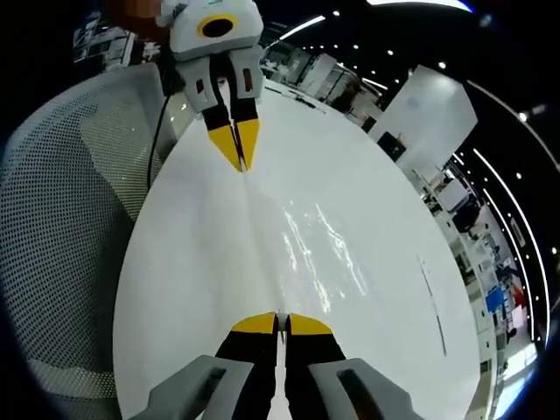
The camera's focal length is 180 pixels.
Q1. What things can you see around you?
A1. I can see a white tabletop, gripper jaws with yellow tips, grey mesh, ceiling lights and cluttered shelves.

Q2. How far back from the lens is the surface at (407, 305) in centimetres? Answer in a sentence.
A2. The surface at (407, 305) lies at roughly 26.1 centimetres from the camera.

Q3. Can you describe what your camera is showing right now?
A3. I see a fisheye view of a shiny white tabletop with yellow-tipped gripper jaws at the top and bottom, grey mesh on the left, and a cluttered room with bright lights in the background.

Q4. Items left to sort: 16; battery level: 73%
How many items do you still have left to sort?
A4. I have 16 items left to sort.

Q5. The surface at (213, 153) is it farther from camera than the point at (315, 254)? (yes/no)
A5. Yes.

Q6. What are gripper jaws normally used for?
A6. They are used to grasp and hold objects.

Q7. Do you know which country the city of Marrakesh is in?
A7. Marrakesh is in Morocco.

